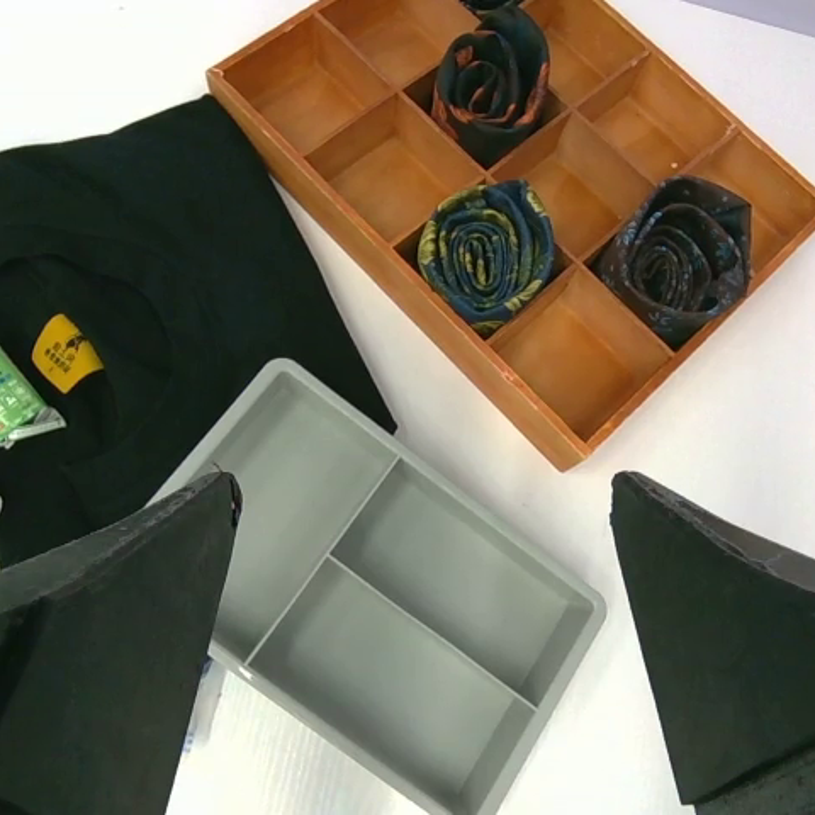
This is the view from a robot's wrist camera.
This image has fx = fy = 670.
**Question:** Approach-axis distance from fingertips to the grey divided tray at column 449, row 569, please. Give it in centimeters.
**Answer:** The remaining forward travel before the fingers are even with the grey divided tray at column 449, row 569 is 9.3 centimeters.

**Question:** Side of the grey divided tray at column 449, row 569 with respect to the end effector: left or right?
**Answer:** In the photo, the grey divided tray at column 449, row 569 is found to the right of the gripper.

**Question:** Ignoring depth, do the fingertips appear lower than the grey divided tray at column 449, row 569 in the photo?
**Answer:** No.

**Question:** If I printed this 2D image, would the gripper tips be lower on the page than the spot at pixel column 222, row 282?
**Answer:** Yes.

